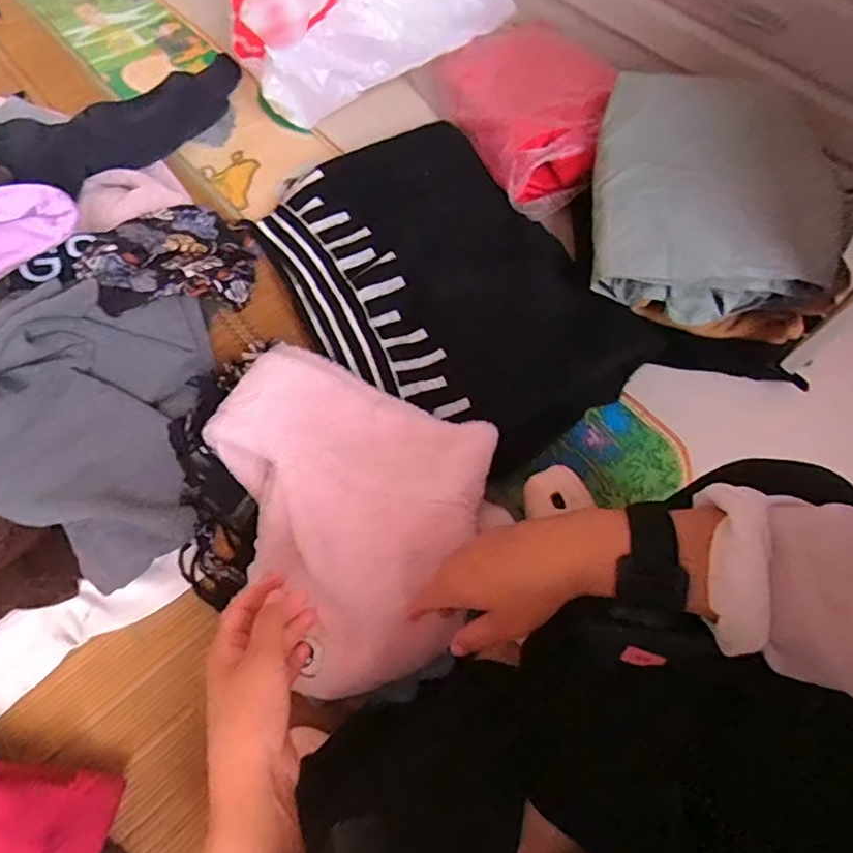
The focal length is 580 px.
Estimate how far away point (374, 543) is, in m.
0.49
